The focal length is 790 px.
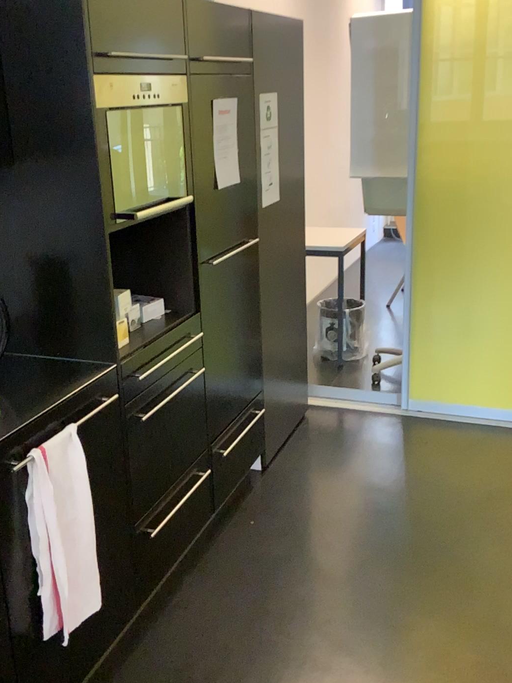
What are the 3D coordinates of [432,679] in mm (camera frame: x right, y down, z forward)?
(492, 941, 2224)

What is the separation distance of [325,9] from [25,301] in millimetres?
2885

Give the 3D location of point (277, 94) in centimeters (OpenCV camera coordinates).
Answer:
(8, -100, 314)

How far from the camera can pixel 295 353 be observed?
378cm

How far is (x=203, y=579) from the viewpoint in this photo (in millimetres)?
2702

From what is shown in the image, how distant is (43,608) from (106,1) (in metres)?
1.52

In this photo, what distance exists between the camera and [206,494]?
2.87 metres

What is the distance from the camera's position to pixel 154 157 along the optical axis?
231 cm

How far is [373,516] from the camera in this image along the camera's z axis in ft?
10.0

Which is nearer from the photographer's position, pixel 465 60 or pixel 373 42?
pixel 465 60

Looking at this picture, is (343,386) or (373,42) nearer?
(373,42)

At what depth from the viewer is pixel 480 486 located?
128 inches

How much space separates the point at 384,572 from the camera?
271 cm

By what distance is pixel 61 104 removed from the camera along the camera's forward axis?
1.97 m

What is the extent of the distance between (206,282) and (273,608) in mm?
1095

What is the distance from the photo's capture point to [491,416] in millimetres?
3889

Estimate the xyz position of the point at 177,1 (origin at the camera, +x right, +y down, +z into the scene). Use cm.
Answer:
(-24, -103, 236)

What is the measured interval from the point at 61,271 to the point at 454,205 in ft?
7.15

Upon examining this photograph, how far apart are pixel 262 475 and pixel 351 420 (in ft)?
2.39

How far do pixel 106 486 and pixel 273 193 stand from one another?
160cm

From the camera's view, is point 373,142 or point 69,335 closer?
point 69,335

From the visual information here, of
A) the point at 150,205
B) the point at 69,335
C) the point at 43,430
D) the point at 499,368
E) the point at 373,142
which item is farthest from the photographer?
the point at 373,142

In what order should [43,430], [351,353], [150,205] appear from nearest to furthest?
[43,430]
[150,205]
[351,353]
